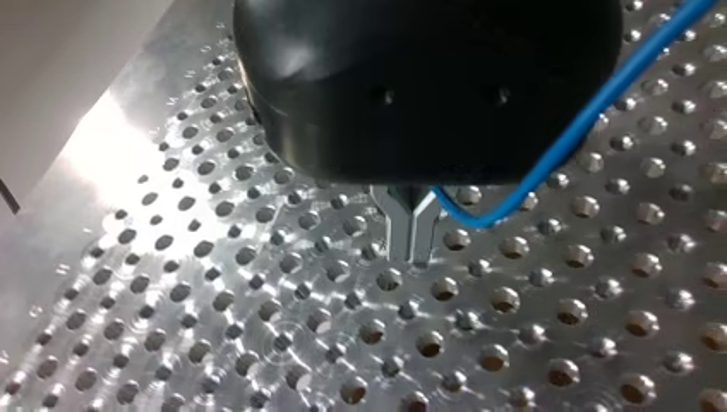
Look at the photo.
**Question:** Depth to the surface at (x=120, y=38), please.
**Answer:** 33 centimetres

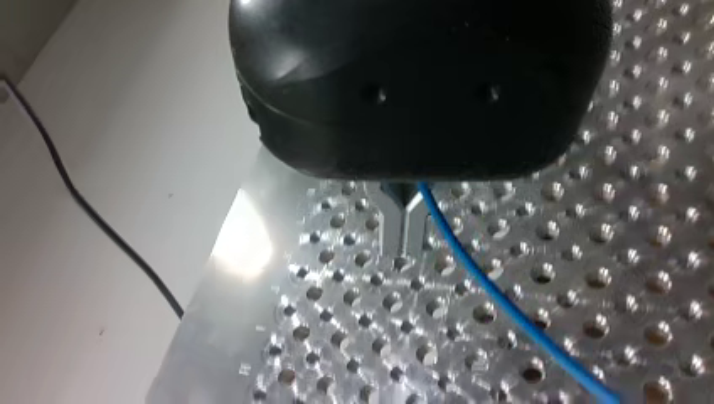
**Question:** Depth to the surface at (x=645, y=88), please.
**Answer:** 24 centimetres

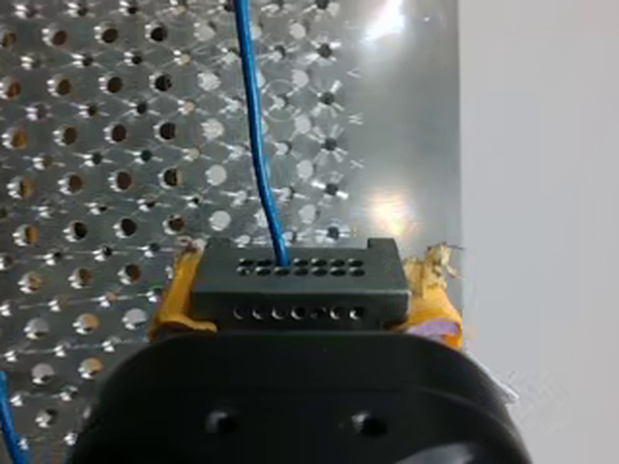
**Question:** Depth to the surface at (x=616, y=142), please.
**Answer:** 29 centimetres

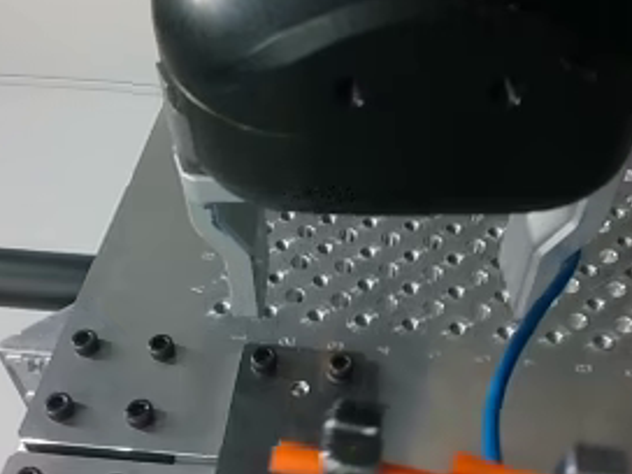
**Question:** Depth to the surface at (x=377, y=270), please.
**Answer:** 32 centimetres

